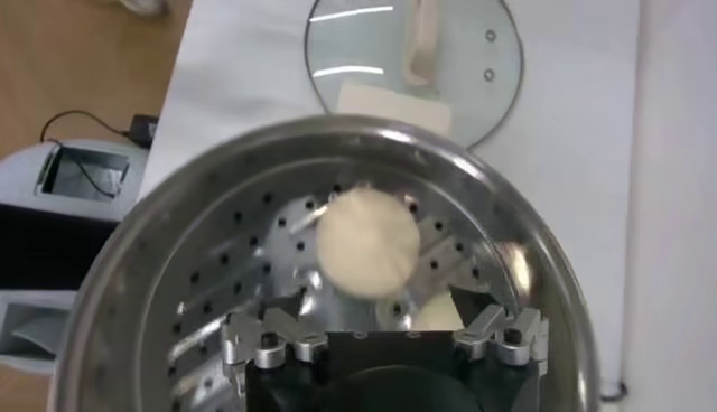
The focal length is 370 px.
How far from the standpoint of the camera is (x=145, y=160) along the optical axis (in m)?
0.936

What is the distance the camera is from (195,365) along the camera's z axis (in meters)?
0.258

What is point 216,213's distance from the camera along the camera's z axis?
10.64 inches

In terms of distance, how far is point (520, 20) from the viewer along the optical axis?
489 mm

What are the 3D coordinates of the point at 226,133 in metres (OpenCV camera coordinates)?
(-0.158, -0.093, 0.433)

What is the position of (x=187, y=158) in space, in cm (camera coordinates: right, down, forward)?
(-20.2, -6.3, 42.8)

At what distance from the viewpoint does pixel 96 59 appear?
1.171m

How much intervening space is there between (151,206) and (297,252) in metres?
0.103

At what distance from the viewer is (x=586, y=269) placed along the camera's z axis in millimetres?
441

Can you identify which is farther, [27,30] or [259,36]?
[27,30]

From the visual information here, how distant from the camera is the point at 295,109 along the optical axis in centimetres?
44.6

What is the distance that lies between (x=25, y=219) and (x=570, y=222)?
3.015 feet

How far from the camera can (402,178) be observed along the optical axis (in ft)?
0.915

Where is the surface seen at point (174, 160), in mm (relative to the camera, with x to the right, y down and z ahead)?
(-218, -61, 428)

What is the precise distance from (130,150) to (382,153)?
0.906 meters

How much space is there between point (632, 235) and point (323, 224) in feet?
1.347

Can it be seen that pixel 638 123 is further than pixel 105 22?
No

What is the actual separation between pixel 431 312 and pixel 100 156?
988 millimetres

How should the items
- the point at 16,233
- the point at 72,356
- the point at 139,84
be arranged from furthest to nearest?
the point at 139,84
the point at 16,233
the point at 72,356

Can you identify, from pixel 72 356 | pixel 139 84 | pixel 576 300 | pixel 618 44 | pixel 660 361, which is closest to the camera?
pixel 72 356

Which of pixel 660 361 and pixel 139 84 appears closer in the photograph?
pixel 660 361

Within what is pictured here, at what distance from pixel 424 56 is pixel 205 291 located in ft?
1.097

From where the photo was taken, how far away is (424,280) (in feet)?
0.919
